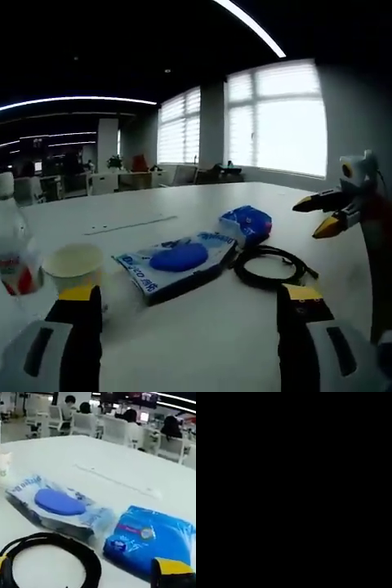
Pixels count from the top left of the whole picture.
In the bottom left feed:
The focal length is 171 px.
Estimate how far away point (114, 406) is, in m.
3.788
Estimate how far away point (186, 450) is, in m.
2.666
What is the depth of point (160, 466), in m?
0.766
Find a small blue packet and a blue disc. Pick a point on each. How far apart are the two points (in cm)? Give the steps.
Small blue packet: at (152, 538), depth ~ 21.3 cm
Blue disc: at (58, 505), depth ~ 32.0 cm
Offset in the image plane ~ 14.5 cm
Depth offset = 32.0 - 21.3 = 10.7 cm
Distance = sqrt(offset in the image plane**2 + depth offset**2) = sqrt(14.5**2 + 10.7**2) = 18.0 cm
